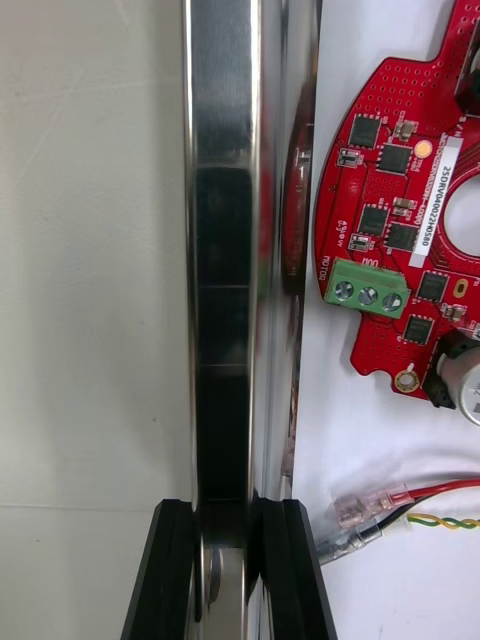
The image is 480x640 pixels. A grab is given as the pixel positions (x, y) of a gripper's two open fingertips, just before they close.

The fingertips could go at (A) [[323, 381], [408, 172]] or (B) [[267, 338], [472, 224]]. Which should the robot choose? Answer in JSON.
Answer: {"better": "A", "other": "blocked"}

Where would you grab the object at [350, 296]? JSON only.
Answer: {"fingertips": [[349, 344], [372, 210]]}

